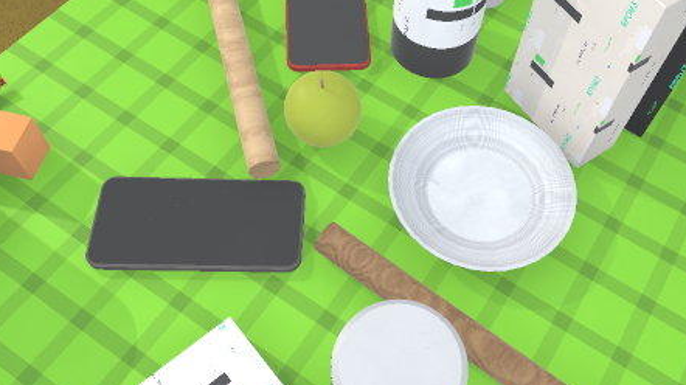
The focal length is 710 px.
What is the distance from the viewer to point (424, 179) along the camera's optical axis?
0.558 metres

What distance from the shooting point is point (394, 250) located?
1.758ft

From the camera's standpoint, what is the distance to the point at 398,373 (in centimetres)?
38.2

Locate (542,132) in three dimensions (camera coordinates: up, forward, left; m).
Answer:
(0.048, 0.562, -0.161)

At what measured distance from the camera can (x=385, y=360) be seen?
0.385 meters

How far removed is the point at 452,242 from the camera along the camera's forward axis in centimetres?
52.7

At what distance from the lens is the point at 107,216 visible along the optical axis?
0.540 m

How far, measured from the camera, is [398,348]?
0.388 metres

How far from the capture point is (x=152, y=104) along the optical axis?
0.599m

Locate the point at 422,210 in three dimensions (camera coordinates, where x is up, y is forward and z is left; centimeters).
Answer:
(-1.4, 54.2, -6.2)

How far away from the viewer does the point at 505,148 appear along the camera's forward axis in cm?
57.1
